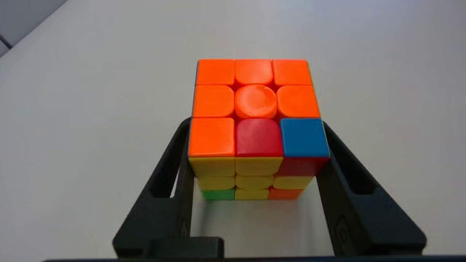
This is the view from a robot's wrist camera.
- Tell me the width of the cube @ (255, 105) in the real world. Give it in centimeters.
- approximately 5.7 centimeters
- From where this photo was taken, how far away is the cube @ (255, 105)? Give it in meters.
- approximately 0.106 meters
